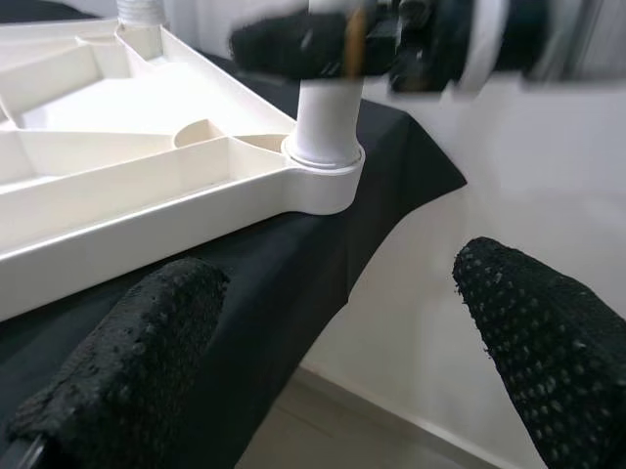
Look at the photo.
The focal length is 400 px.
From the viewpoint of this photo, the spot at pixel 24,330 is 18cm away.
Measured from the camera, the closer of the spot at pixel 238,170 and the spot at pixel 152,299 is the spot at pixel 152,299.
In camera coordinates, the corner socket seen at 322,176 has a depth of 26cm.
Between the spot at pixel 111,449 and the spot at pixel 209,107, the lens is nearest to the spot at pixel 111,449.
